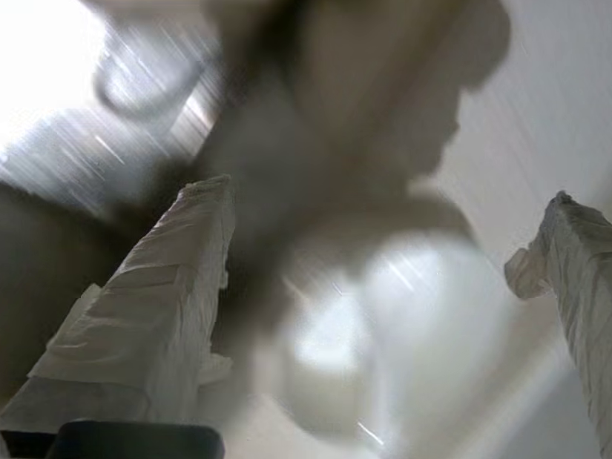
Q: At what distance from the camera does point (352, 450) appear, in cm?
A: 30.3 centimetres
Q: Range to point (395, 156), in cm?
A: 25.1 centimetres
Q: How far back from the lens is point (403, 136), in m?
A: 0.245 metres
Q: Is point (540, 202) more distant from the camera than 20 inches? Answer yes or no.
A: No
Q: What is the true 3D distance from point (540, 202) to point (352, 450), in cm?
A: 19.5 centimetres
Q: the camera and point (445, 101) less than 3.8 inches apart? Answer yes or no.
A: No
